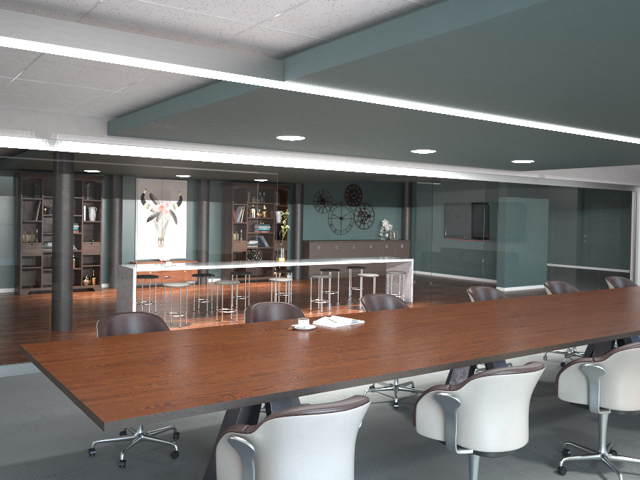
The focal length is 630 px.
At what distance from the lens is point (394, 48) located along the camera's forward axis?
2.48 metres

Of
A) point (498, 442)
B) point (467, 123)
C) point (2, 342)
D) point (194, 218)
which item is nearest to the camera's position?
point (498, 442)

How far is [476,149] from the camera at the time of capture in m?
6.13

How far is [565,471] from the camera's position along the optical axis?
3.42 meters

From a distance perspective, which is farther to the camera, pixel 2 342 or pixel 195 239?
pixel 195 239

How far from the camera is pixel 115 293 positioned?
571 cm

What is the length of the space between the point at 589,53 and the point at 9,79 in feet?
11.1

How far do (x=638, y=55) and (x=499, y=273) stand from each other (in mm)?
6502

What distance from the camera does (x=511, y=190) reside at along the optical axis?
889cm

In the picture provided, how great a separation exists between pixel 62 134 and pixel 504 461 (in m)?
4.21

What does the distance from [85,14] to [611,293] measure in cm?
500

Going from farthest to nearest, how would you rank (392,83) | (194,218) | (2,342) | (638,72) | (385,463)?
1. (194,218)
2. (2,342)
3. (385,463)
4. (392,83)
5. (638,72)

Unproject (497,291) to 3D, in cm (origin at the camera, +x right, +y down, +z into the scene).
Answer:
(158, 46, 565)

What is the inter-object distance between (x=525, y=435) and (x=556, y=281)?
3.89 metres

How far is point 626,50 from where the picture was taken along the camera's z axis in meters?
2.46

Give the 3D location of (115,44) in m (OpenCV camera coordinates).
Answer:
(-0.86, -0.83, 2.65)

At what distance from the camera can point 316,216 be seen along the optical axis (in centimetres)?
1411

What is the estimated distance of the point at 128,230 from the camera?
574 centimetres

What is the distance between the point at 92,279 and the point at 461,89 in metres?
3.76

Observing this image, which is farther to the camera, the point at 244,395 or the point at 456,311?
the point at 456,311

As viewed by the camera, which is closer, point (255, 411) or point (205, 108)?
point (255, 411)

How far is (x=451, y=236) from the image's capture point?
8.22 m

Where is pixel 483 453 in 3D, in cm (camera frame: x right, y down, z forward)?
(69, 90, 269)
